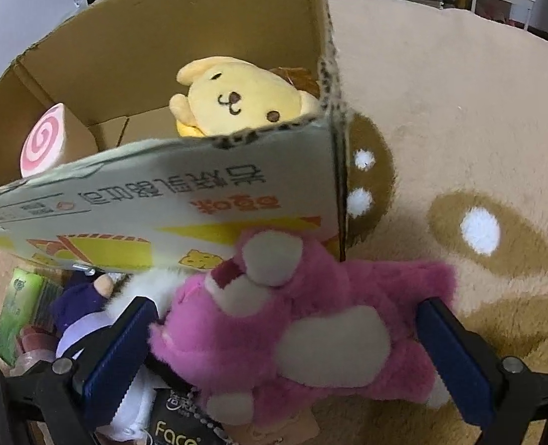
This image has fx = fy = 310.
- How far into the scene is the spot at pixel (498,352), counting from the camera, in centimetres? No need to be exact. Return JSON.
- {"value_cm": 11}
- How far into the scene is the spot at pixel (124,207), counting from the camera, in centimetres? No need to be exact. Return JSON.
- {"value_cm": 9}
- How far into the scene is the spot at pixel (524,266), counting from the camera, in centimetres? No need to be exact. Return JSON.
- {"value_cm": 13}
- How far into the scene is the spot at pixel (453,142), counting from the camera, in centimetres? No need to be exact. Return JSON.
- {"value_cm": 17}
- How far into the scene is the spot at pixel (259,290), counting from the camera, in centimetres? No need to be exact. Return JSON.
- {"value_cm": 10}
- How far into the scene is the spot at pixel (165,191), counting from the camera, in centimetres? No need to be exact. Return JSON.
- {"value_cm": 8}
